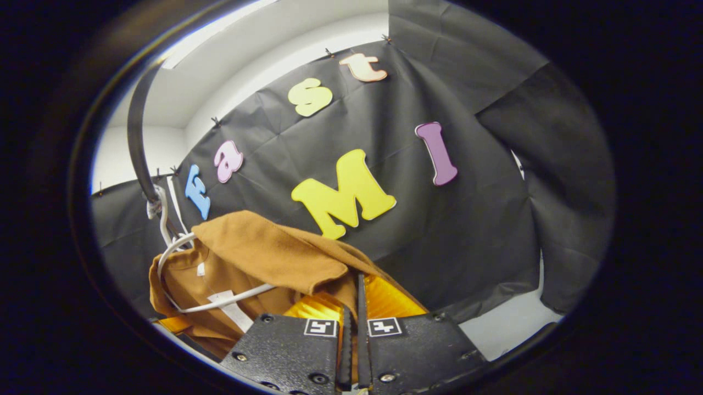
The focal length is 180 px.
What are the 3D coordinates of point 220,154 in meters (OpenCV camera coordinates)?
(-0.767, -0.308, 0.756)

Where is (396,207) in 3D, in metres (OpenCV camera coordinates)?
(0.170, 0.022, 0.682)

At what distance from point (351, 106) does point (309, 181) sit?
44.9cm

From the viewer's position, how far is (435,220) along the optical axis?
689 millimetres

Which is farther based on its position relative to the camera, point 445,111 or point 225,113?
point 225,113

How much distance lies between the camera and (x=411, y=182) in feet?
2.175

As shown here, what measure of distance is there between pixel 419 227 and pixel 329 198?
0.396 meters

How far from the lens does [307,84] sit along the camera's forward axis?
738mm

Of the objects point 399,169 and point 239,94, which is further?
point 239,94

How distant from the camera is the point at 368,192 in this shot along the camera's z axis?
0.684 meters

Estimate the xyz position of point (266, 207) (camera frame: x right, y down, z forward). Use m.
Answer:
(-0.396, 0.028, 0.719)

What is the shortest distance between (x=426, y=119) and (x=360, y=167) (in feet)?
1.282

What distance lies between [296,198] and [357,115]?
0.499 metres

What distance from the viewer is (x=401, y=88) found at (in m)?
0.660

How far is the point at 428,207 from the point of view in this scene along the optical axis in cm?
67.6

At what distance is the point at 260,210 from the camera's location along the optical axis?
72.1cm

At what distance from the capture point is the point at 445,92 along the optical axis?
0.597m

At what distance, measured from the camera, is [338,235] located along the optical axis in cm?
70.8

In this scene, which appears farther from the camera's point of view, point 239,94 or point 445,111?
point 239,94

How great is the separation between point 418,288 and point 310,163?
2.881 ft

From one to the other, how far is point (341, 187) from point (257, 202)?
398mm
